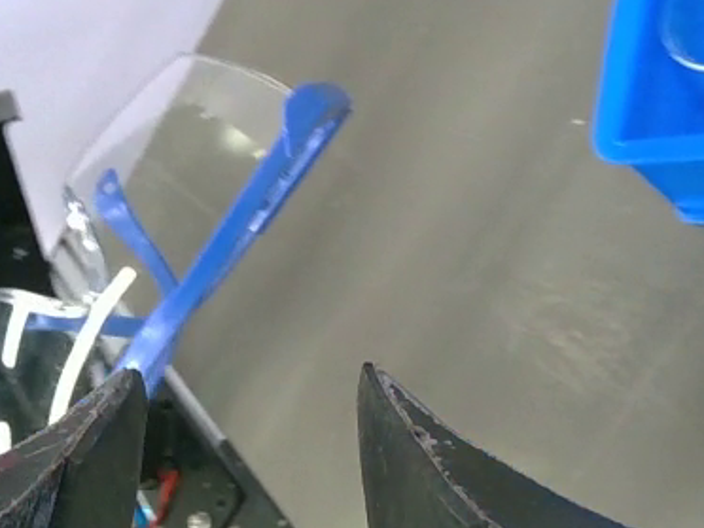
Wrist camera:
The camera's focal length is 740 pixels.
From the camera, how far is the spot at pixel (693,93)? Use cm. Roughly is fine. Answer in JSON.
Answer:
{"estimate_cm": 34}
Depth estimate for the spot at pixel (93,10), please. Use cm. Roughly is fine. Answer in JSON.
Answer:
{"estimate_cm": 67}
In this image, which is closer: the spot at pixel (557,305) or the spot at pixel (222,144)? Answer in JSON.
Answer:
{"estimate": "spot at pixel (222,144)"}
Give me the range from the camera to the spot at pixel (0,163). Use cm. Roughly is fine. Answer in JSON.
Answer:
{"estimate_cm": 24}
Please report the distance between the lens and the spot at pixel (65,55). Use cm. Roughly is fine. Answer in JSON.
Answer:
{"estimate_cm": 67}
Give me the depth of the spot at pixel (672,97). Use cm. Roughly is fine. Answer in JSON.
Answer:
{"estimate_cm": 33}
